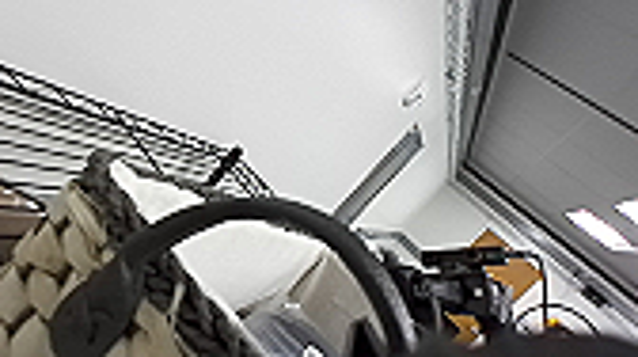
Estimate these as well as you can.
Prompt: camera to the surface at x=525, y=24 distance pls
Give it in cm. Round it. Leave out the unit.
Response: 158

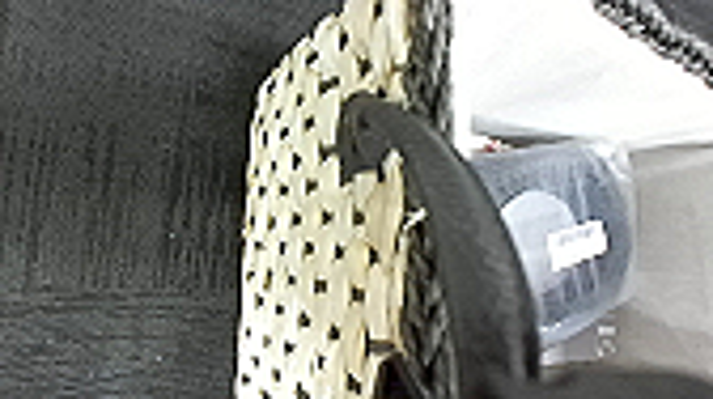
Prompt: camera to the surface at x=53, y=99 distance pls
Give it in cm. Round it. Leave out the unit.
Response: 40

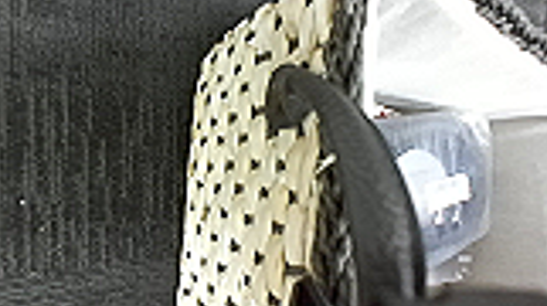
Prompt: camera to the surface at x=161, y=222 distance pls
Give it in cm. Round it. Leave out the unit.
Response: 29

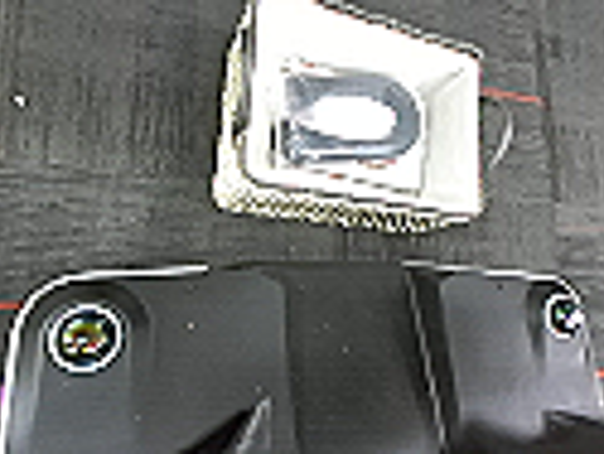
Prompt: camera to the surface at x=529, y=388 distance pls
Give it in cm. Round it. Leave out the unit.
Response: 53

